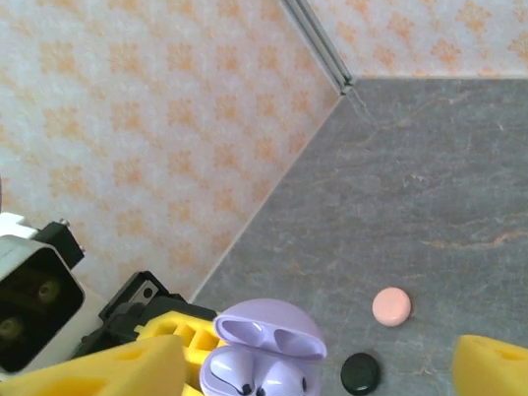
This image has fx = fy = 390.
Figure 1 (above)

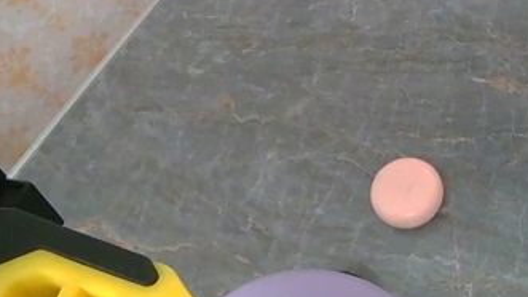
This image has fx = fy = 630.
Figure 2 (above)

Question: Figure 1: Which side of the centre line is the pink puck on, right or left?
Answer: right

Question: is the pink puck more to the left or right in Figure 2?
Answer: right

